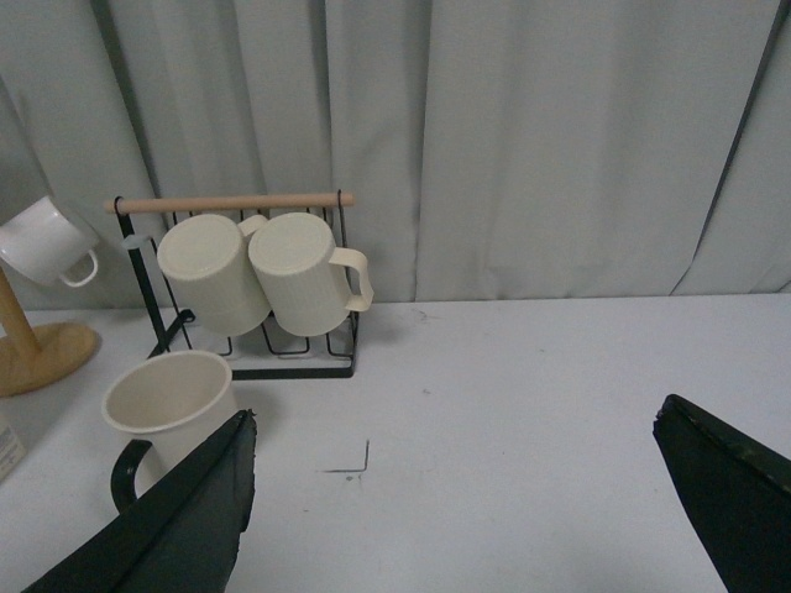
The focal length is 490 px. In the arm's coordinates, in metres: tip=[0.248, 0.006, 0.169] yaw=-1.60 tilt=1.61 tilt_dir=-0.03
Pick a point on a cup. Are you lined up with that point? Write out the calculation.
Cup: pixel (166, 397)
Spot straight below the gripper: below the picture
Offset right in the picture: about -0.208 m
Offset up in the picture: about 0.251 m
Picture right, in the arm's axes = (cos(yaw), sin(yaw)) = (cos(-1.60), sin(-1.60)) = (-0.029, -1.000)
Picture up, in the arm's axes = (-sin(yaw), cos(yaw)) = (1.000, -0.029)
Move = offset right * picture right + offset up * picture up = -0.208 * (-0.029, -1.000) + 0.251 * (1.000, -0.029) = (0.257, 0.201) m
New position = tip + move = (0.248, 0.006) + (0.257, 0.201) = (0.505, 0.207) m
Length of the move = sqrt(0.257^2 + 0.201^2) = 0.326 m
Lined up (within 0.02 m)? 0.326 >= 0.02, so no
